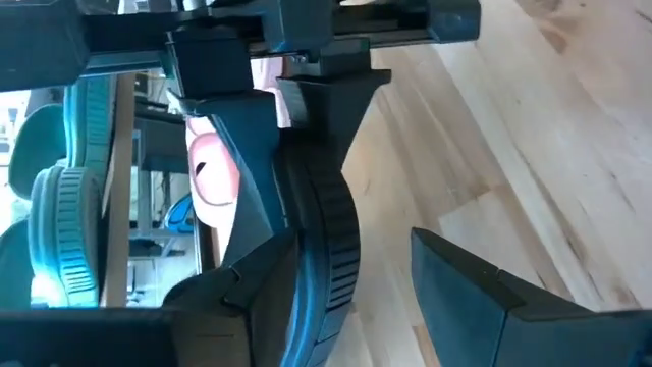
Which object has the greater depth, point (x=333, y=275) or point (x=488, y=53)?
point (x=488, y=53)
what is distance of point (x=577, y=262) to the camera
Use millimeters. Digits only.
132
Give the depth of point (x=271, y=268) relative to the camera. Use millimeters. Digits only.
73
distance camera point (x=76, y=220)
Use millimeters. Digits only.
190
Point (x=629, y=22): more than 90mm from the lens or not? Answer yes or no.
Yes.
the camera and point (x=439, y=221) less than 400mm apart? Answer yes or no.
Yes.
